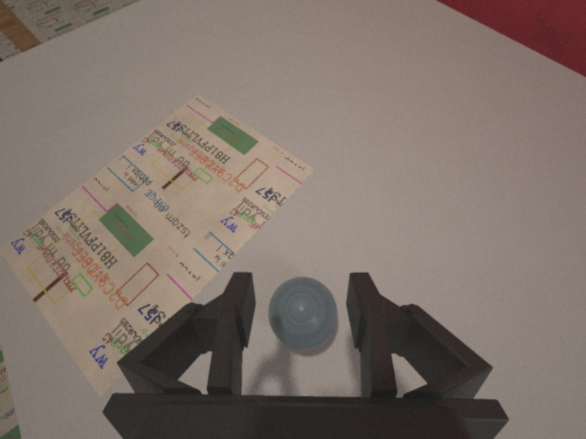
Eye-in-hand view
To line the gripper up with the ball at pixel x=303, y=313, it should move 3 mm to the right and 53 mm down.
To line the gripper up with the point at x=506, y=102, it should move 260 mm to the right and 64 mm up.
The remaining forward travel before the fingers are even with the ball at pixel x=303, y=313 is 29 mm.
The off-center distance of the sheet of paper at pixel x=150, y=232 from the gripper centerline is 164 mm to the left.
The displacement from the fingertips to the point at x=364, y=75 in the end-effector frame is 88 mm to the right, 92 mm up and 318 mm forward.
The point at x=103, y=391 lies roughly 221 mm from the fingertips.
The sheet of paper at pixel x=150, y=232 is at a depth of 283 mm.
